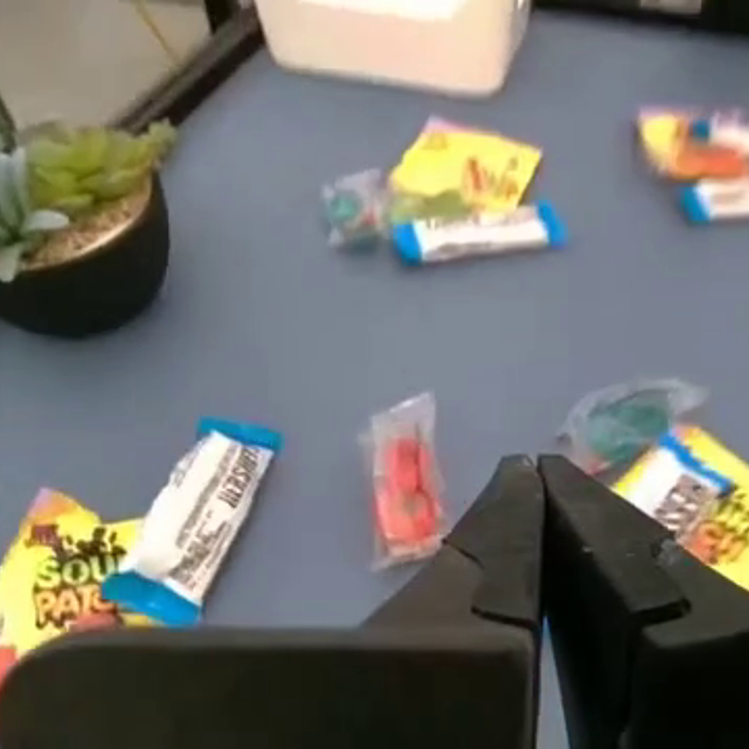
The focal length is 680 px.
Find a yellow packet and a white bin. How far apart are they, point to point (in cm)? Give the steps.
Yellow packet: at (460, 159), depth ≈ 41.6 cm
White bin: at (437, 44), depth ≈ 44.5 cm
Gap in the image plane ≈ 8.8 cm
Depth gap = 44.5 − 41.6 = 2.9 cm
Distance = √(gap in the image plane² + depth gap²) = √(8.8² + 2.9²) = 9.3 cm
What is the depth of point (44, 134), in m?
0.30
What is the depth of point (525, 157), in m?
0.42
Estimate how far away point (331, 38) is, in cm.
46.3
